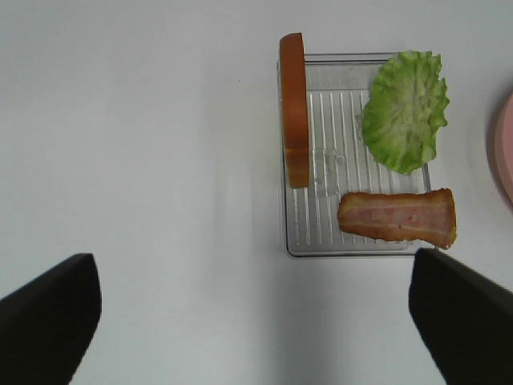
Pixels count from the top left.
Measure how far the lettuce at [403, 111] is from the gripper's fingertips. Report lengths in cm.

That's about 32.0 centimetres.

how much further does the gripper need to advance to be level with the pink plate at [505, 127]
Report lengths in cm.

28.7 centimetres from the fingertips.

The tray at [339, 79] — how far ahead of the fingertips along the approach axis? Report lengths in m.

0.326 metres or so.

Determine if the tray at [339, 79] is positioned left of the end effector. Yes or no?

No.

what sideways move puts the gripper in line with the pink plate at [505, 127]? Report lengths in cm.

Estimate: 25.6 centimetres to the right.

